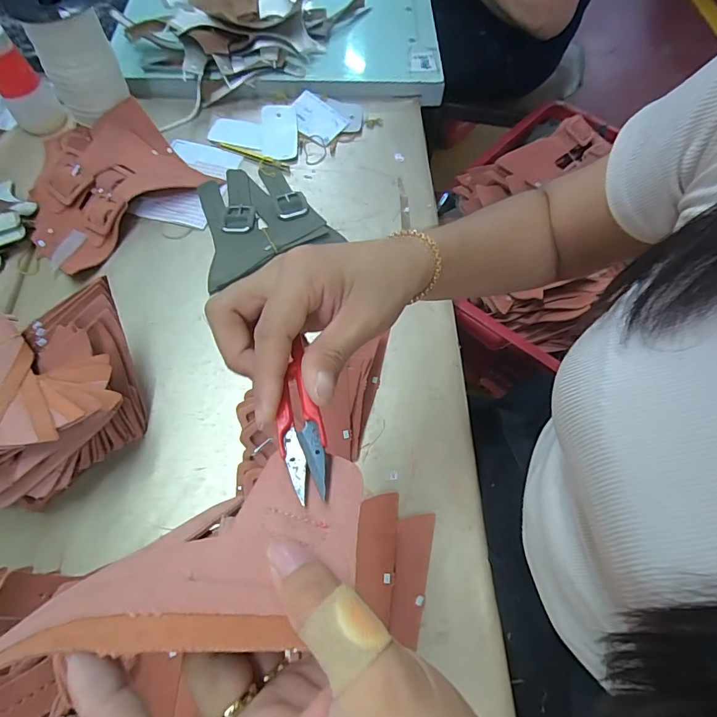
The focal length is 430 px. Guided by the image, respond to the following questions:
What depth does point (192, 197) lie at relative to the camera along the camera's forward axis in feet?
1.921

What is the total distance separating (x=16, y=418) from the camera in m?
0.337

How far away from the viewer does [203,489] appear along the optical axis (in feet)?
1.392

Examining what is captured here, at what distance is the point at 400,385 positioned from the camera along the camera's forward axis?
474 millimetres

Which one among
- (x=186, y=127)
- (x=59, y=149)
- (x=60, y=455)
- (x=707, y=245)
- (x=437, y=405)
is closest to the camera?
(x=707, y=245)

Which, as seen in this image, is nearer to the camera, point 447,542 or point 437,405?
point 447,542

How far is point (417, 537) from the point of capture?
403 millimetres

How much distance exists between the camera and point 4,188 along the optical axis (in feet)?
1.931

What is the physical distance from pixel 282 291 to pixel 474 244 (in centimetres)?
16.1

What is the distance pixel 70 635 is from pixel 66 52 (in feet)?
2.069

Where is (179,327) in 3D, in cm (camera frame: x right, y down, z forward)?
(-21.1, -3.7, 50.9)

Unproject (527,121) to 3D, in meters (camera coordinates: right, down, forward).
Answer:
(0.365, -0.512, 0.937)

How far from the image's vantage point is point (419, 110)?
2.262 feet

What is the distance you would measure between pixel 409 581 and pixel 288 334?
0.289 m

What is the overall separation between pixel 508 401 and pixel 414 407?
0.103 m

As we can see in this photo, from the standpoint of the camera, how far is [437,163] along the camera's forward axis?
1544 millimetres

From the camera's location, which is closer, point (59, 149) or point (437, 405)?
point (437, 405)

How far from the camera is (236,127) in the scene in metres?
0.650

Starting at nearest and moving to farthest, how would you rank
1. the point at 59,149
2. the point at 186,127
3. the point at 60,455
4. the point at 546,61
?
the point at 60,455 < the point at 59,149 < the point at 186,127 < the point at 546,61

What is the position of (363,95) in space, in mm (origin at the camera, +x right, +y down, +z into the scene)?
(7, -410, 676)

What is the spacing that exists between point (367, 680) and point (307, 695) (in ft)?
0.131

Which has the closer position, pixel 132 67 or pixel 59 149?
pixel 59 149

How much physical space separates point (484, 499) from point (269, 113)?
0.615 meters
